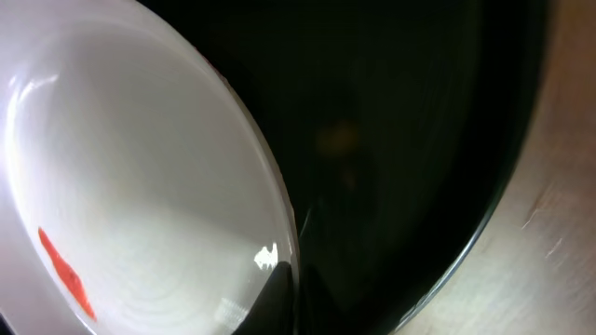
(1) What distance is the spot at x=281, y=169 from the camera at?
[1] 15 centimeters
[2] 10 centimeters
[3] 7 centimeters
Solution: 1
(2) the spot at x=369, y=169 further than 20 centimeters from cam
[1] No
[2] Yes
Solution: 1
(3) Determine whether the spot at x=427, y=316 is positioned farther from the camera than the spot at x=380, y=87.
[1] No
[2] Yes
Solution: 2
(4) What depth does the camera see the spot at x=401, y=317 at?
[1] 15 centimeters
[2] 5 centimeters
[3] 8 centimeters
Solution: 1
